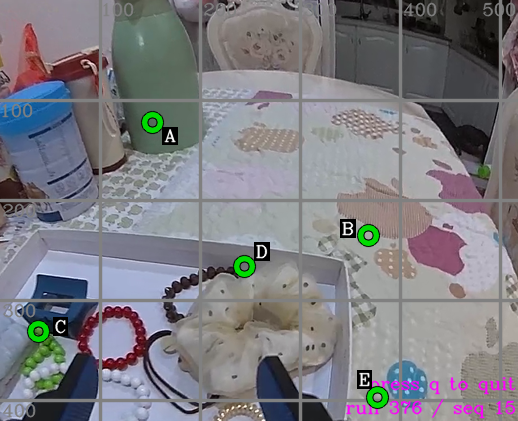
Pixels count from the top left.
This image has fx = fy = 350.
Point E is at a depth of 23.4 cm.
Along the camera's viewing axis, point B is 38.3 cm out.
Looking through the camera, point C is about 24.4 cm away.
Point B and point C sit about 35.5 cm from each other.
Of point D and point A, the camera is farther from point A.
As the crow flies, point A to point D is 30.1 cm.
